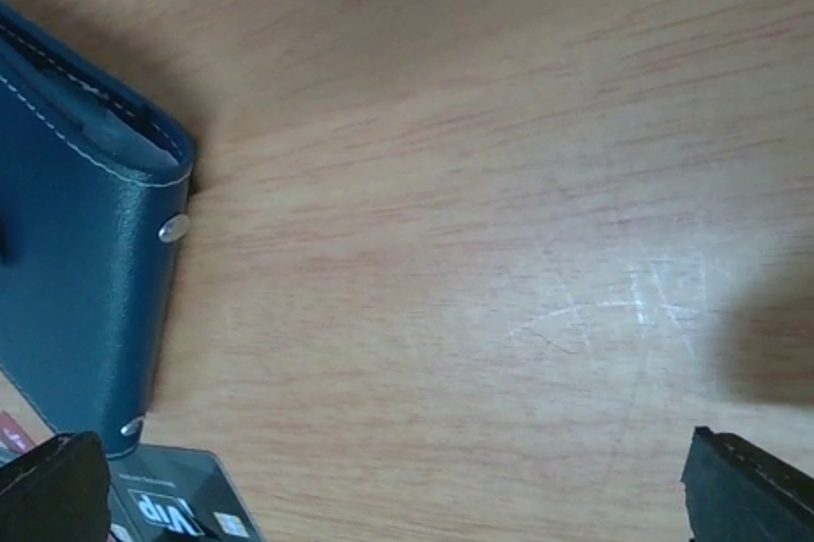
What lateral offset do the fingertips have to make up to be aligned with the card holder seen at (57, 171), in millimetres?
I'd say 66 mm left.
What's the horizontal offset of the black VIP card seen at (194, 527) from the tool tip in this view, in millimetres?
Close to 63 mm left.
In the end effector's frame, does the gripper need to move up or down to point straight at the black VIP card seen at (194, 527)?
The gripper should go down.
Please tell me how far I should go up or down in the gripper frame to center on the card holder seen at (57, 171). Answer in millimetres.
Shift 23 mm up.
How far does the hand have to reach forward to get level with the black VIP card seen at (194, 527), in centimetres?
It's 8.0 cm.
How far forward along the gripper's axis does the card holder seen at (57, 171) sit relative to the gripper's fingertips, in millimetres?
Around 53 mm to go.
